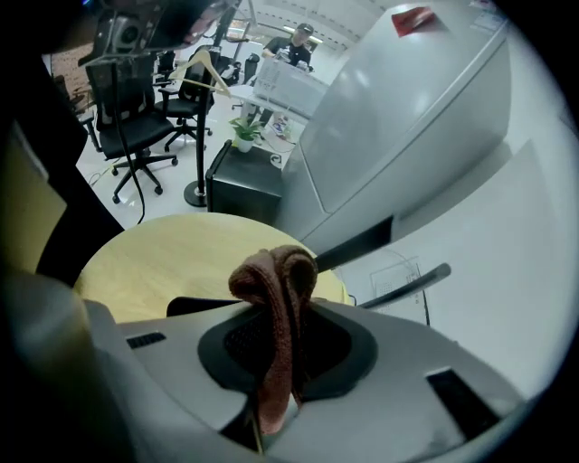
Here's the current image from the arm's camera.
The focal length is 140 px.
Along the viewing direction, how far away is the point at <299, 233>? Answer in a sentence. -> The point at <299, 233> is at a depth of 59 cm.
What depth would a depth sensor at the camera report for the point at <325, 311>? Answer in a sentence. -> The point at <325, 311> appears at a camera distance of 8 cm.
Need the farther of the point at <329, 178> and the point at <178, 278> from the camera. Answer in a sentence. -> Of the point at <329, 178> and the point at <178, 278>, the one sitting further away is the point at <329, 178>.
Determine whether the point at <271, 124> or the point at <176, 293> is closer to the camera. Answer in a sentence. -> Between the point at <271, 124> and the point at <176, 293>, the one that comes first in depth is the point at <176, 293>.
